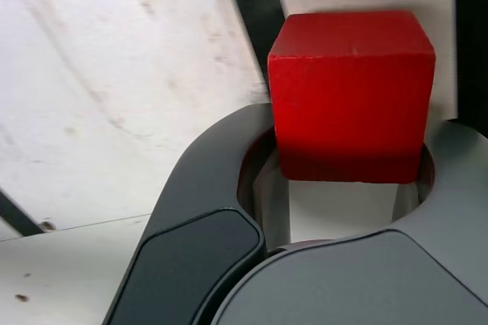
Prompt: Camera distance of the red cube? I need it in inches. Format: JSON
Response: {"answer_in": 3.4}

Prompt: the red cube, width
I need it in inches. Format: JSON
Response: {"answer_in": 1.6}

